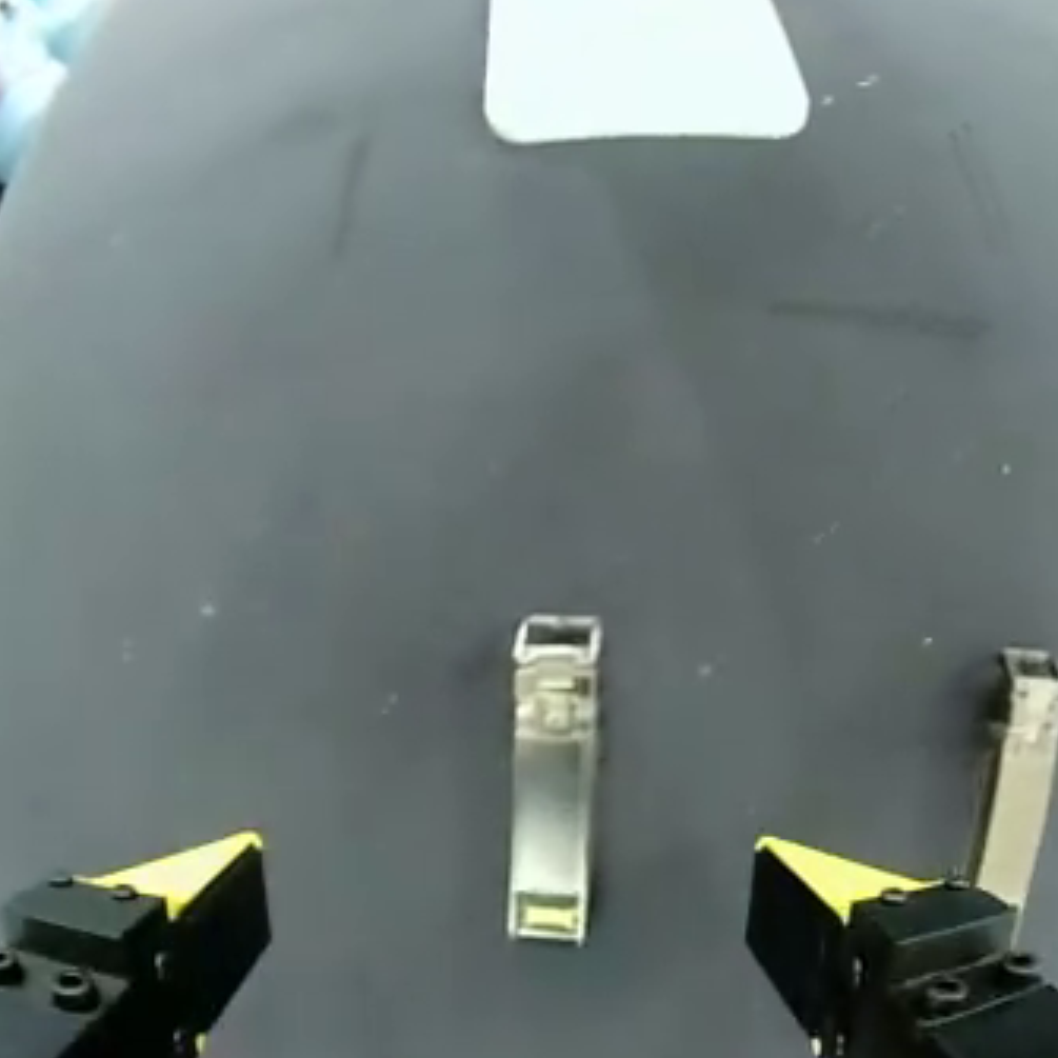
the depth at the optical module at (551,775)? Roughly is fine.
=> 12 cm
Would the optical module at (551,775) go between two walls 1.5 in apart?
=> yes
